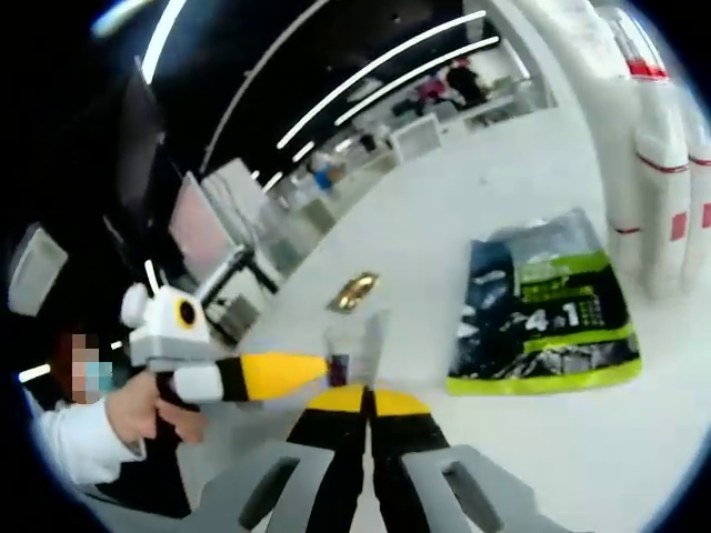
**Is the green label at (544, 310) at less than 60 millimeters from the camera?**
nope

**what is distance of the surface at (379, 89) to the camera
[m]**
3.868 meters

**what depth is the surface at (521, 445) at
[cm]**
7.2 centimeters

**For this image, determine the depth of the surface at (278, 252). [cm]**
376.5 centimeters

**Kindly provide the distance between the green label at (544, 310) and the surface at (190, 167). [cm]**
481.9 centimeters

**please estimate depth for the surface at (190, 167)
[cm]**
298.1 centimeters

